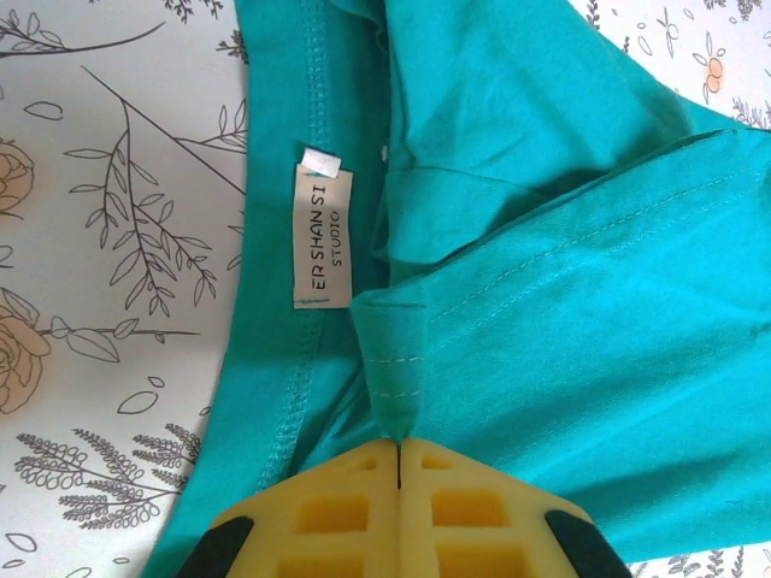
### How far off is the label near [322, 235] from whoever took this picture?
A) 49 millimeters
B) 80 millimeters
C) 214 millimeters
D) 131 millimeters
D)

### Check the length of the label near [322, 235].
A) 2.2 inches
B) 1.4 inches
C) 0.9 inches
B)

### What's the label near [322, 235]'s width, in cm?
1.6 centimeters

